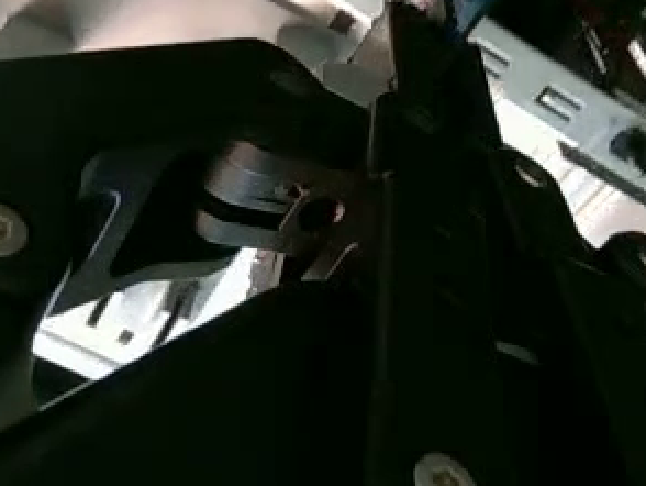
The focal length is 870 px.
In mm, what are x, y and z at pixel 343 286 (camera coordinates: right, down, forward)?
(2, 4, 95)

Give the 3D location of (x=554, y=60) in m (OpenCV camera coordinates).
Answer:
(0.056, -0.044, 0.206)

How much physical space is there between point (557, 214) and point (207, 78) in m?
0.05

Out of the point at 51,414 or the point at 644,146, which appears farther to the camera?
the point at 644,146

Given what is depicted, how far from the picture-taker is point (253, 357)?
80 mm

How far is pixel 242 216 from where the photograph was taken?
116 mm

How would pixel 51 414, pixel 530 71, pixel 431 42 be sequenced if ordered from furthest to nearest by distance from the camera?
pixel 530 71
pixel 431 42
pixel 51 414

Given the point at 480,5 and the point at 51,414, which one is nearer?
the point at 51,414

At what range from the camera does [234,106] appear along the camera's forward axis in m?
0.11

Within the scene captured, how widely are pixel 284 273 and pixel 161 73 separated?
0.03 m

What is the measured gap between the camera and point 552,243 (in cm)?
11.4

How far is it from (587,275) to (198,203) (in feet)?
0.16

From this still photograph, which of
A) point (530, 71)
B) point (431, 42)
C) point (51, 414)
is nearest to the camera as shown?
point (51, 414)

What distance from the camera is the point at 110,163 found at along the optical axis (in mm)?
94

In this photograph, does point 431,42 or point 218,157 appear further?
point 431,42

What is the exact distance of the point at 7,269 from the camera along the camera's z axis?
0.08 m

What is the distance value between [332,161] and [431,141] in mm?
14

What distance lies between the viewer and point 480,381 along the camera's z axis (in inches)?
3.16

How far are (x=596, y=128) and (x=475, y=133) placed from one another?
93 millimetres

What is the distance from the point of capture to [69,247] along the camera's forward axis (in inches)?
3.20

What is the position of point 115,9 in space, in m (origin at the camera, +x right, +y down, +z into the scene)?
(-0.092, -0.103, 0.380)

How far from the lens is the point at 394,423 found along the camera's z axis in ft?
0.24
